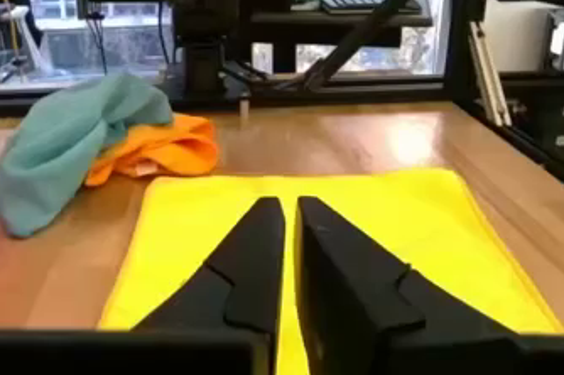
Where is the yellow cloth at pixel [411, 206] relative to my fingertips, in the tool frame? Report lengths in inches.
It's 5.5 inches to the right, 7.0 inches down and 13.4 inches forward in the gripper's frame.
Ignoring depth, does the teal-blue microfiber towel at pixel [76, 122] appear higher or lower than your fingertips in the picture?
In the picture, the teal-blue microfiber towel at pixel [76, 122] appears higher than the fingertips.
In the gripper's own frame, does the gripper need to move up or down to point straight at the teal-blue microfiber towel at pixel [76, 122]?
Shift down.
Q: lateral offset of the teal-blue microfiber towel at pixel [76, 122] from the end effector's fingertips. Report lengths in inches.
Looks like 6.6 inches to the left.
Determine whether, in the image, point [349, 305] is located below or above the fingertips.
Point [349, 305] appears below the fingertips in the image.
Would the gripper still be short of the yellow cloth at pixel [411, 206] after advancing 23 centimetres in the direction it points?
Yes
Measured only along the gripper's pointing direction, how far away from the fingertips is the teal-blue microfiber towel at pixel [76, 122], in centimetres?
Approx. 39.2 centimetres.
